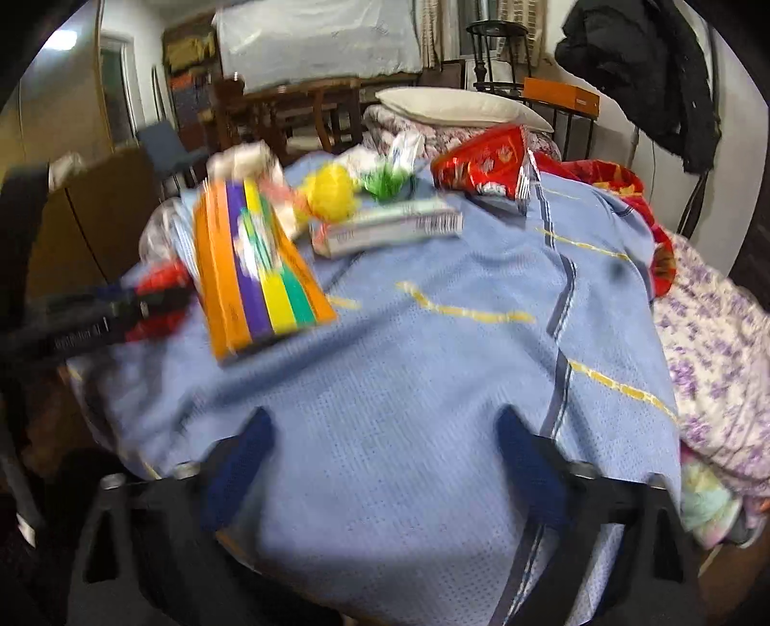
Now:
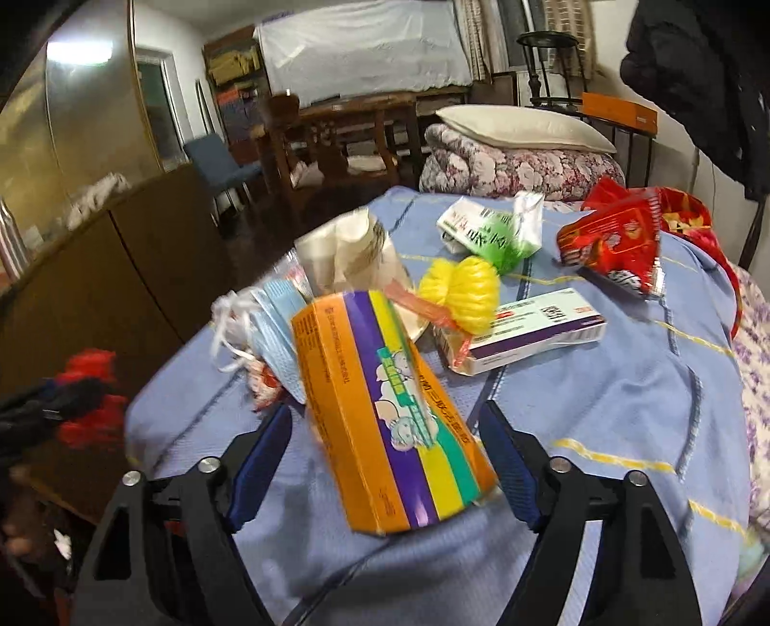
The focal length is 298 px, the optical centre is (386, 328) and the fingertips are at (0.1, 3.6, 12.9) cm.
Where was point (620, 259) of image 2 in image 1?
[491, 177]
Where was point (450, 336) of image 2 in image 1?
[316, 227]
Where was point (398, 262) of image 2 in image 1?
[284, 183]
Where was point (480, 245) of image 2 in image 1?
[369, 181]
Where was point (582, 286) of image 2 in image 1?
[454, 200]
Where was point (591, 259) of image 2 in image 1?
[461, 178]
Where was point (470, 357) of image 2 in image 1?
[327, 237]
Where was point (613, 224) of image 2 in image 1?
[486, 150]
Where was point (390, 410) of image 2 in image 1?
[241, 244]
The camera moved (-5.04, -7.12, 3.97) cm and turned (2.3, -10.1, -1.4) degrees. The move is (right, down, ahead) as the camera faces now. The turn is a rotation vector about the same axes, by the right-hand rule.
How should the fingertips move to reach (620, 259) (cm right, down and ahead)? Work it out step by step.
In image 1: (491, 177)
Lens distortion: too large to triangulate
Depth ≈ 18.1 cm
Right of the camera ≈ 18.9 cm
Down from the camera ≈ -5.6 cm
From the fingertips = (right, down, depth) - fingertips = (18.9, -5.6, 18.1) - (0.1, 3.6, 12.9) = (18.8, -9.2, 5.2) cm
Between the fingers? no
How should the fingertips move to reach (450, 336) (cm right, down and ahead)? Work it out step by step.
In image 1: (316, 227)
Lens distortion: too large to triangulate
Depth ≈ 16.7 cm
Right of the camera = (x - centre x) × depth / focal length = (450 - 386) × 16.7 / 298 = 3.6 cm
Down from the camera = (y - centre y) × depth / focal length = (336 - 328) × 16.7 / 298 = 0.4 cm
From the fingertips = (right, down, depth) - fingertips = (3.6, 0.4, 16.7) - (0.1, 3.6, 12.9) = (3.5, -3.2, 3.8) cm
Between the fingers? no
